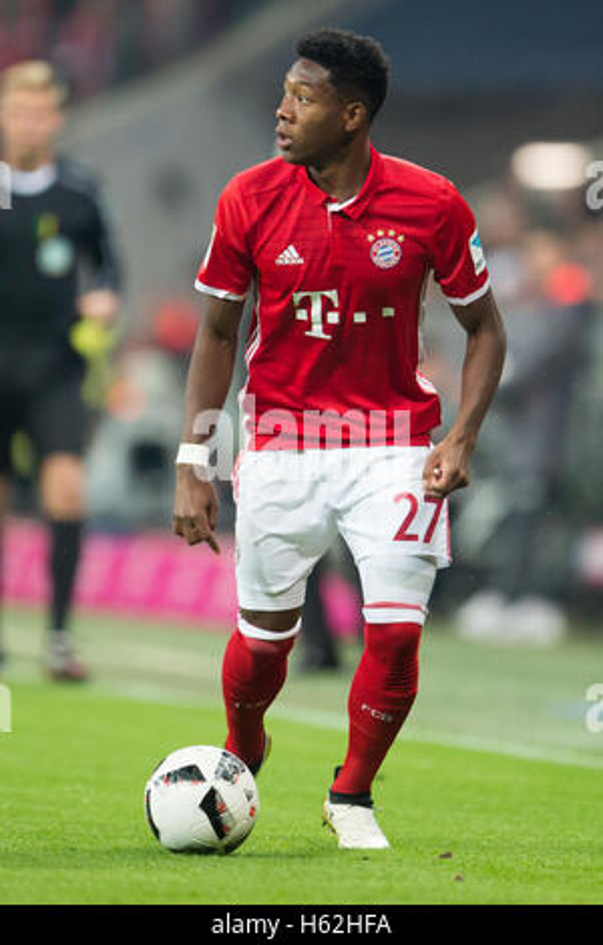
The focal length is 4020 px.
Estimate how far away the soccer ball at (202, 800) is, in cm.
937.5
